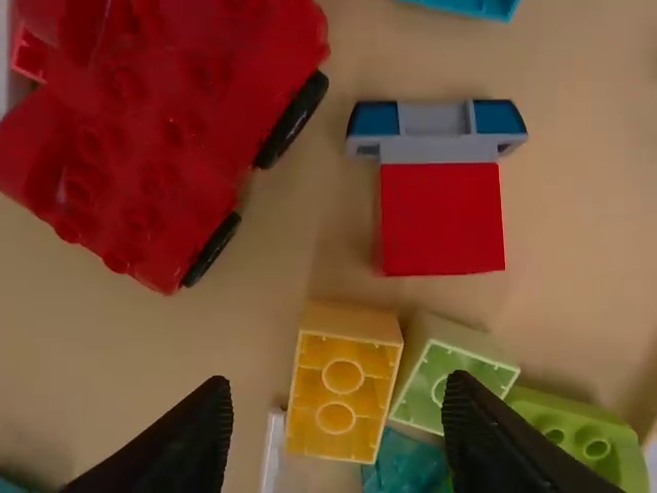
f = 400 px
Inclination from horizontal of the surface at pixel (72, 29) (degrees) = 33
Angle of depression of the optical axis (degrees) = 72
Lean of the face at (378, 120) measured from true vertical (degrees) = 48
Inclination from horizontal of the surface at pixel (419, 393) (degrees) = 10
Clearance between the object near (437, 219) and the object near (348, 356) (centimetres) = 2.5
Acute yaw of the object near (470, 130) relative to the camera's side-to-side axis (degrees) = 1
